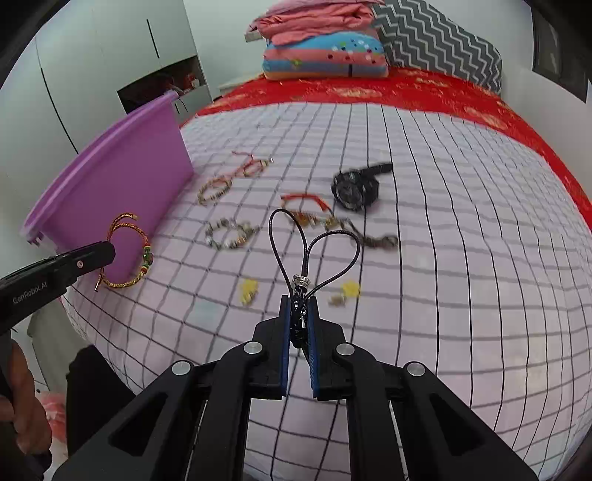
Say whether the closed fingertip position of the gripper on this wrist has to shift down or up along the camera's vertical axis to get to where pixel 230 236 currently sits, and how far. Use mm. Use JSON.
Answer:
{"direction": "up", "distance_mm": 58}

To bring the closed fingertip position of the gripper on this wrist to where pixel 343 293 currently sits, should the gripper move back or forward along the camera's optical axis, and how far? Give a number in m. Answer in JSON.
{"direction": "forward", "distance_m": 0.109}

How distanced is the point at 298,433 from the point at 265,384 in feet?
0.53

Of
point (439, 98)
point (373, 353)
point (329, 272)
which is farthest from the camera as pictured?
point (439, 98)

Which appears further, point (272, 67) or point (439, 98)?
point (272, 67)

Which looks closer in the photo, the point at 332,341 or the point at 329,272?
the point at 332,341

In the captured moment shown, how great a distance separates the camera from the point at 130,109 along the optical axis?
1.29 m

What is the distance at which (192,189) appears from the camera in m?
0.40

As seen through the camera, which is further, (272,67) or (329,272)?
(272,67)

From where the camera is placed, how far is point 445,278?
0.748 feet

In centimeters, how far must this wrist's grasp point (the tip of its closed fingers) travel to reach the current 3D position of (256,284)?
14.1

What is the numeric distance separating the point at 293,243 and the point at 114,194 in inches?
10.73

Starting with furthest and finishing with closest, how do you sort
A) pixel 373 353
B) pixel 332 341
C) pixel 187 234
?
pixel 187 234 → pixel 373 353 → pixel 332 341

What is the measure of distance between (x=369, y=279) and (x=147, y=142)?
15.31 inches

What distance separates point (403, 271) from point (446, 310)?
0.07m

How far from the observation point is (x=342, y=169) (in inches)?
14.69

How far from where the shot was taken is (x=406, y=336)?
19.9 cm

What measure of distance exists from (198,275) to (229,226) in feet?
0.28

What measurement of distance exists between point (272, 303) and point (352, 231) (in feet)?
0.45

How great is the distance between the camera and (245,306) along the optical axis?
0.25 m

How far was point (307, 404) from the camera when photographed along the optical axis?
17.7cm

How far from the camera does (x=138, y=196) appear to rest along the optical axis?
291mm

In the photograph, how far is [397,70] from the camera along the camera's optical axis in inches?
41.46

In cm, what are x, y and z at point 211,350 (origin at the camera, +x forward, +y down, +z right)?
(22.0, 10.8, -9.4)

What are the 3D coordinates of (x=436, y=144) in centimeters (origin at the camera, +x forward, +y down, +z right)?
(41.3, -25.0, 32.2)

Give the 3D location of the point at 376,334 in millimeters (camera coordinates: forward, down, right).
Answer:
(206, 82, 79)

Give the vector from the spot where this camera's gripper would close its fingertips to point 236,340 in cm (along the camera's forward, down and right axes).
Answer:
(9.5, 5.8, -6.6)
